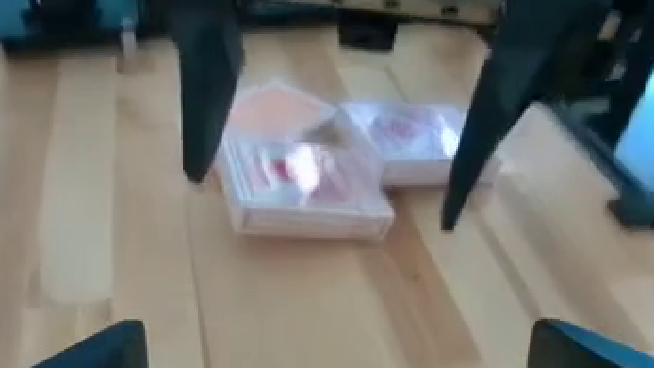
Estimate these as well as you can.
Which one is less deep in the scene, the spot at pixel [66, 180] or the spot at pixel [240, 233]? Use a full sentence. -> For the spot at pixel [66, 180] versus the spot at pixel [240, 233], closer to the camera is the spot at pixel [240, 233].
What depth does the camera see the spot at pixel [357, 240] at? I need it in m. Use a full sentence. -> The spot at pixel [357, 240] has a depth from the camera of 0.353 m.
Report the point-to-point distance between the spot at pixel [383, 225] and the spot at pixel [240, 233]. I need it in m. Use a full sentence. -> The distance separating the spot at pixel [383, 225] and the spot at pixel [240, 233] is roughly 0.082 m.
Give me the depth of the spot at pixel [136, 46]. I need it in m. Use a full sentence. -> The estimated depth of the spot at pixel [136, 46] from the camera is 0.523 m.
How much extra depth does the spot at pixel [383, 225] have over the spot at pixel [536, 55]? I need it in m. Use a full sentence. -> The depth offset of the spot at pixel [383, 225] relative to the spot at pixel [536, 55] is 0.155 m.
